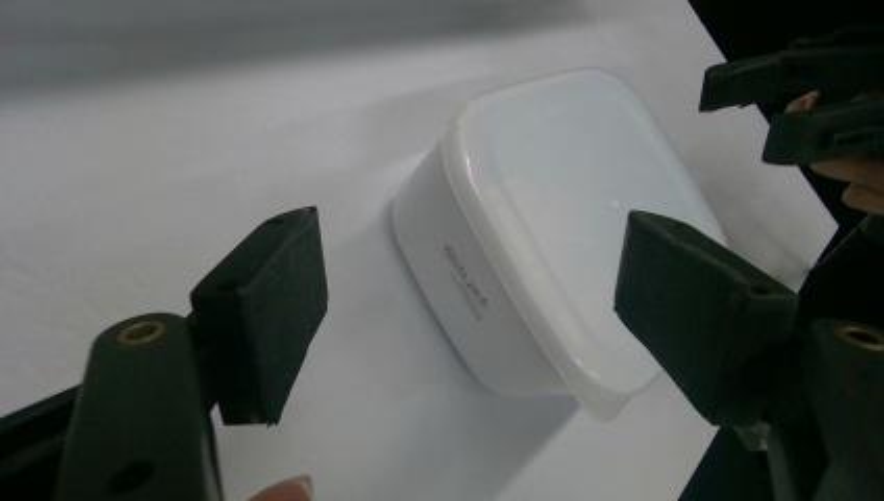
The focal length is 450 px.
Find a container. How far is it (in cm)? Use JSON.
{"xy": [553, 209], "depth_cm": 15.0}
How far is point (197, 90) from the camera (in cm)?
17.1
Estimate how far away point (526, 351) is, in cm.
15.1
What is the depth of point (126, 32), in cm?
16.5
